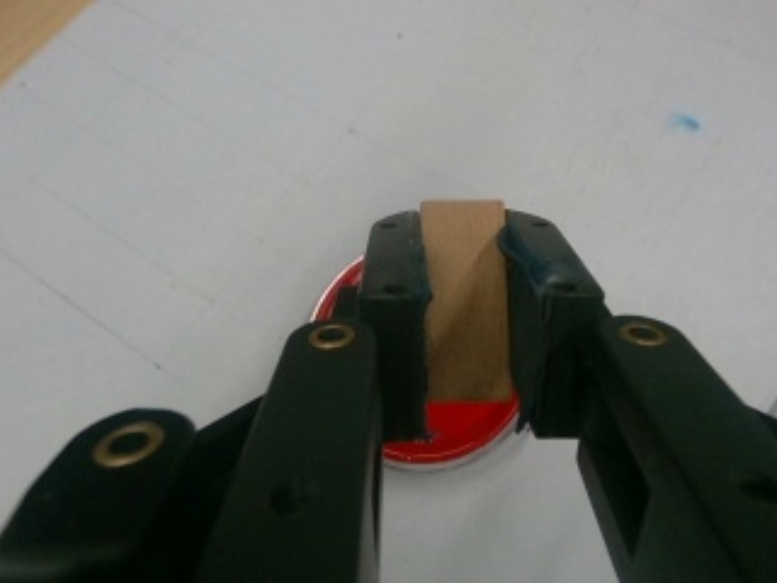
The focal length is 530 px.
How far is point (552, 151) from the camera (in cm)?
21.4
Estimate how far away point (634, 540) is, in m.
0.068
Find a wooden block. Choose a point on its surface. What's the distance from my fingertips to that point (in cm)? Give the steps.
Where the fingertips would meet: at (455, 269), depth ≈ 10.8 cm
Wooden block: at (464, 317), depth ≈ 10.1 cm
Ahead = object depth − fingertip depth = 10.1 − 10.8 = -0.7 cm
Right of the fingertips ≈ 0.1 cm
Down from the fingertips ≈ 0.9 cm
Distance = √(ahead² + right² + down²) = √((-0.7)² + 0.1² + 0.9²) = 1.1 cm
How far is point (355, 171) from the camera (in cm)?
21.6
